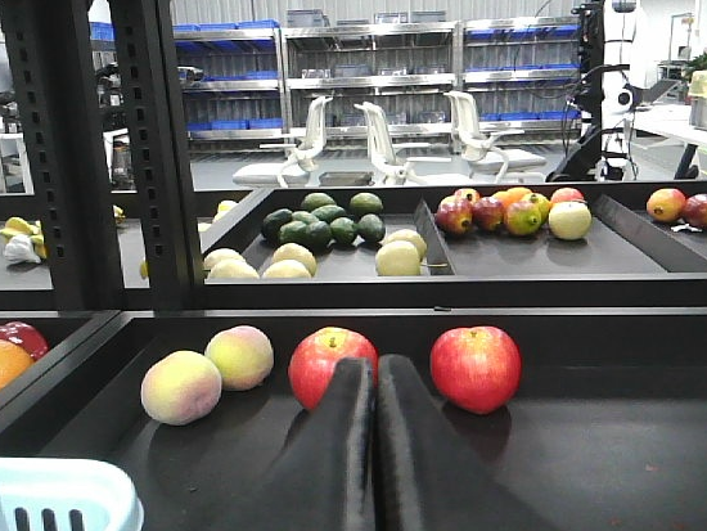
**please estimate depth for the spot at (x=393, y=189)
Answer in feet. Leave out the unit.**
5.1

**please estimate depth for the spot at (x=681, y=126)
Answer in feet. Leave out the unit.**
8.4

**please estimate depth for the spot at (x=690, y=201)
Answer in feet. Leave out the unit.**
4.4

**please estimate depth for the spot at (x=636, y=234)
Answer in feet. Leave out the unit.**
4.1

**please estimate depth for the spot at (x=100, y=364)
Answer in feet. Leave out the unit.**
2.4

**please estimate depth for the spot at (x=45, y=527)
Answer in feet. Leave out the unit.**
1.2

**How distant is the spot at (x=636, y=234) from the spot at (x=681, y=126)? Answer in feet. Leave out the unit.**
5.2

